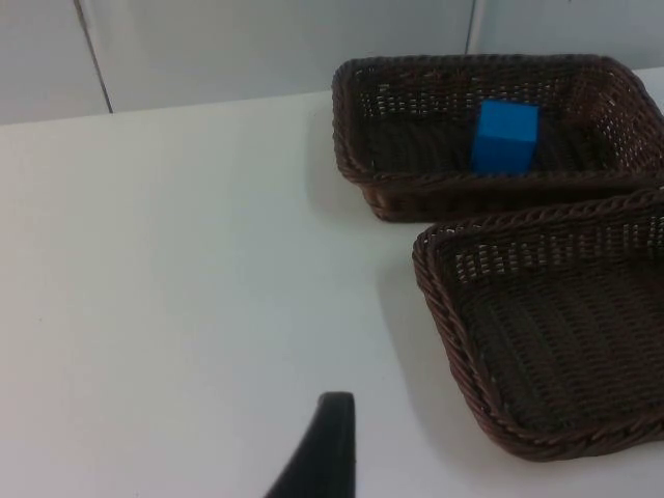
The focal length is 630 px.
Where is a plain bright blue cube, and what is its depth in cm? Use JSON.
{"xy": [505, 137], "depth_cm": 54.9}
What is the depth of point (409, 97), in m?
0.64
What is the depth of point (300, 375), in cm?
46.9
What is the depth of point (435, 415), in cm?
44.8
